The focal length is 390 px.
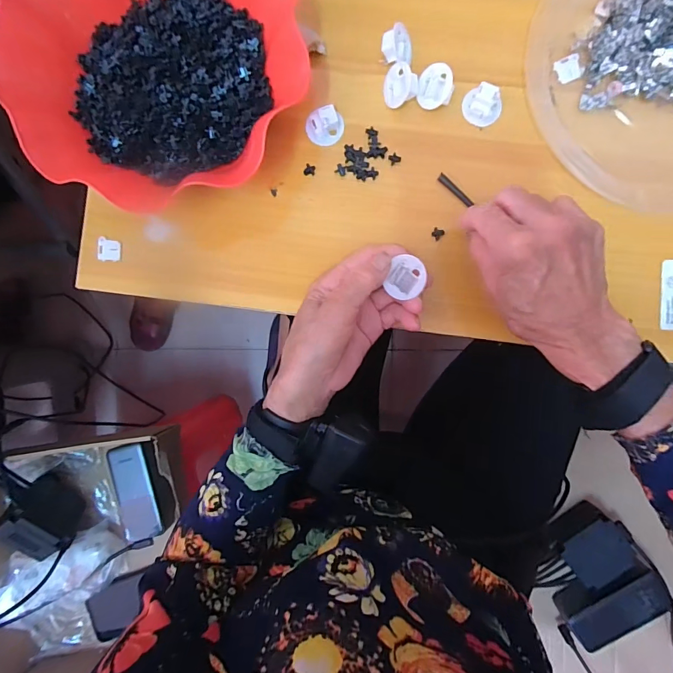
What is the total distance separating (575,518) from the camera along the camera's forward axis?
50.5cm

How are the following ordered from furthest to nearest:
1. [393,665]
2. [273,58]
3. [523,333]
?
[273,58] > [523,333] > [393,665]

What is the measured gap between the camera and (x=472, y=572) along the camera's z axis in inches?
13.13

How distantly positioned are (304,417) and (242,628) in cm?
14.1

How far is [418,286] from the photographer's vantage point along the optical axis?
11.70 inches

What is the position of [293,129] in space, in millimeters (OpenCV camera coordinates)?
(-38, -180, 342)

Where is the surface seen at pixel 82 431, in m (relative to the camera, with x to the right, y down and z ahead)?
(-0.470, 0.176, 0.730)

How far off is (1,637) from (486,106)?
75.7 centimetres

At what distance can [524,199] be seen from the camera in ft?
0.876

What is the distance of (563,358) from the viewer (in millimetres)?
264

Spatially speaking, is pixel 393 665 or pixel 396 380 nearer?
pixel 393 665

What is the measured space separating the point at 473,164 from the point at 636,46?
0.495 feet

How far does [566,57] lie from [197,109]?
0.309 metres

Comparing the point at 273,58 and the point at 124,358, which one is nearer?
the point at 273,58

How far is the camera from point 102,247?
34.1 centimetres

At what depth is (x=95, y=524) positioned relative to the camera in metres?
0.514

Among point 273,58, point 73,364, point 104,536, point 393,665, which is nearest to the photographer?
point 393,665

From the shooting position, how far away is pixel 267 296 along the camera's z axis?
0.388 metres

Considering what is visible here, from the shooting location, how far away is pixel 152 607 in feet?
0.865

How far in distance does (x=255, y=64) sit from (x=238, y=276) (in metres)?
0.174

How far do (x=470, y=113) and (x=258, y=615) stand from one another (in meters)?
0.413

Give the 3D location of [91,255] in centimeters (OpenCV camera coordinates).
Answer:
(-21.1, -7.0, 33.9)
